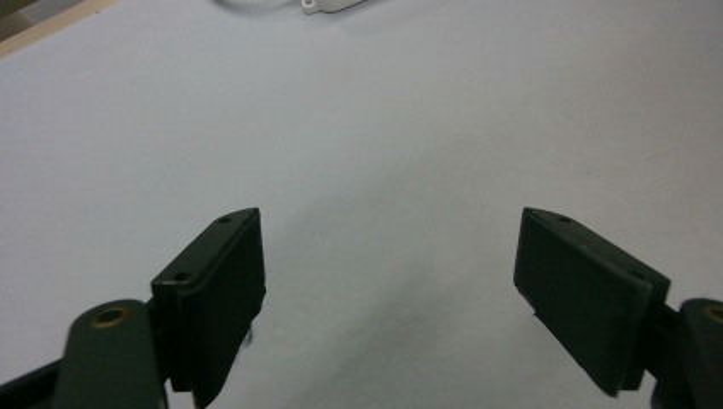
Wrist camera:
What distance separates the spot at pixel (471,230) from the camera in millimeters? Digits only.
149
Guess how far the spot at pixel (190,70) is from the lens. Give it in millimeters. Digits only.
243
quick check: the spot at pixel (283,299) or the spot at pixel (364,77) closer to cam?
spot at pixel (283,299)
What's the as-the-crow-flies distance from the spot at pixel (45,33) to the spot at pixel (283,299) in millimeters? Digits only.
337
